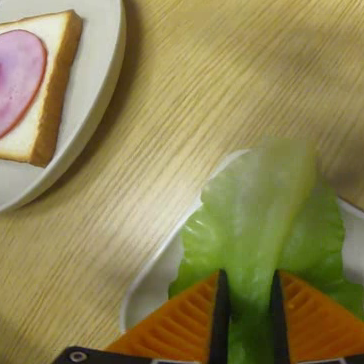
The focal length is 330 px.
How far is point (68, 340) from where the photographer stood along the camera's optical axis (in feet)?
0.575

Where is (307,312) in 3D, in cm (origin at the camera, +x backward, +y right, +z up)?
(-10.6, 4.3, -5.7)

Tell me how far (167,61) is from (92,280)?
0.147 m

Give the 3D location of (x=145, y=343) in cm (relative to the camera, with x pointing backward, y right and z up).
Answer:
(-9.6, -1.5, -6.1)

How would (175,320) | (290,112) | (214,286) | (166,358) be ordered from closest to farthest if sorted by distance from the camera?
(166,358) < (175,320) < (214,286) < (290,112)

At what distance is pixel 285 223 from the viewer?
0.452 feet

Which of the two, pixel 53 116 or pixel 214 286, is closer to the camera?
pixel 214 286

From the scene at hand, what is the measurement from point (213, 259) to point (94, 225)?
0.068 metres

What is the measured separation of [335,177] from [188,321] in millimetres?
104

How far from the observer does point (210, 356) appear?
0.088 m

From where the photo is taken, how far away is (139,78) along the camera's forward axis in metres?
0.178

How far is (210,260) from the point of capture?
151 mm

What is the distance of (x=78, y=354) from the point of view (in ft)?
0.273

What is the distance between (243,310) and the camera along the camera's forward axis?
13.5cm

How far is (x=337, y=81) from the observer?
0.505ft

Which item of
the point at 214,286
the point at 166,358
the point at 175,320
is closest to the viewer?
the point at 166,358

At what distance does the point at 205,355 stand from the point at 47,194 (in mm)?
139

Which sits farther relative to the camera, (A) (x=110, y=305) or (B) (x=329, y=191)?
(A) (x=110, y=305)

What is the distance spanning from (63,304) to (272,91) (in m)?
0.185

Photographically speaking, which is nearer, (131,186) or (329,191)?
(329,191)

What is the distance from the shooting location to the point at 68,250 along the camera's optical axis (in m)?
0.178

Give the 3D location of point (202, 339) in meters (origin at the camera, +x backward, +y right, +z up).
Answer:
(-0.097, 0.004, -0.060)
